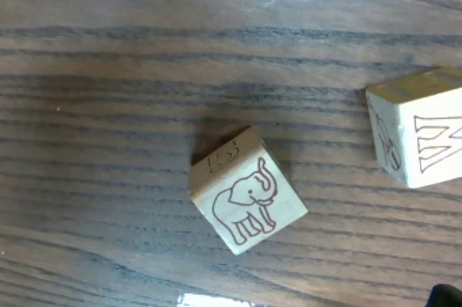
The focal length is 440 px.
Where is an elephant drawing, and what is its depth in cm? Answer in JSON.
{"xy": [241, 202], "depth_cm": 14.9}
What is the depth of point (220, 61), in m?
0.17
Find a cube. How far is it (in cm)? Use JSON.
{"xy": [431, 106], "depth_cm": 14.0}
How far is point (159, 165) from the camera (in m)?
0.18
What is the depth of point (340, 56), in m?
0.16
